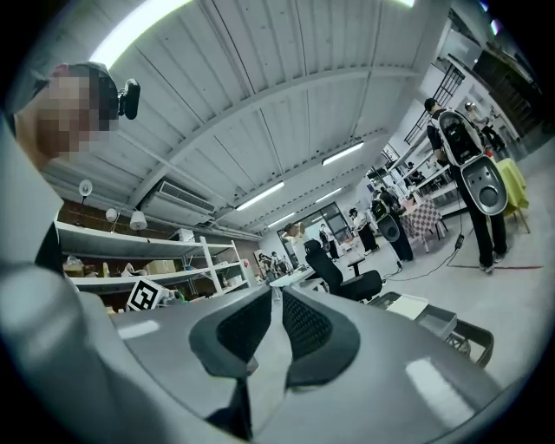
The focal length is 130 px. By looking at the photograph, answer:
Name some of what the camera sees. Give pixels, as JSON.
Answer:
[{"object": "container", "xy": [439, 324]}]

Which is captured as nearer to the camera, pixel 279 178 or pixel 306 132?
pixel 306 132

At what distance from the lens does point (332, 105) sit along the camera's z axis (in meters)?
1.66

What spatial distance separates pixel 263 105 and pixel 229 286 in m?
2.84

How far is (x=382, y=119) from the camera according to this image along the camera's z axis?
89.16 inches

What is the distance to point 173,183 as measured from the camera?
5.731 feet

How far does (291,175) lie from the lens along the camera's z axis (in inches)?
115.82

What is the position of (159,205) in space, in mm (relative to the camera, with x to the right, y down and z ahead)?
(-1836, -255, 1563)

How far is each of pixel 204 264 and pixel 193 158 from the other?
6.960 ft

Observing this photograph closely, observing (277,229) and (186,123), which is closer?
(186,123)

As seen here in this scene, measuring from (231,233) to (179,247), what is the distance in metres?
2.30

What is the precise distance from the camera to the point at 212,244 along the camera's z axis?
2.24 metres

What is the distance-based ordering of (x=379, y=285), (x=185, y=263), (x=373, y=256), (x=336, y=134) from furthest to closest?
(x=373, y=256)
(x=336, y=134)
(x=185, y=263)
(x=379, y=285)

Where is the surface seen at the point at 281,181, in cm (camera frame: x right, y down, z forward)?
(4.5, -83.5, 263.9)

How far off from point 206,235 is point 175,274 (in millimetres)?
2157

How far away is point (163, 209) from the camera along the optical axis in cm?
169.0

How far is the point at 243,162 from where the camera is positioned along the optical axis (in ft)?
7.07

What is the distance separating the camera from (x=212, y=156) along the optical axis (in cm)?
173.1
